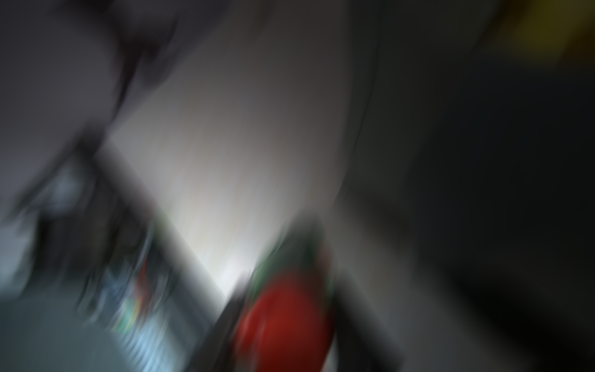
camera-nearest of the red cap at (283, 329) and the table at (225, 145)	the red cap
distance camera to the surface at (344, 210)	32.5 cm
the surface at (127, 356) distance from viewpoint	32.0 cm
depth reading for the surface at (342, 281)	29.8 cm
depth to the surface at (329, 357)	24.5 cm
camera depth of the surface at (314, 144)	36.6 cm
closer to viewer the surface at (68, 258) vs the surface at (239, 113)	the surface at (68, 258)
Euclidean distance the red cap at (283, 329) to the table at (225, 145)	37.5 cm
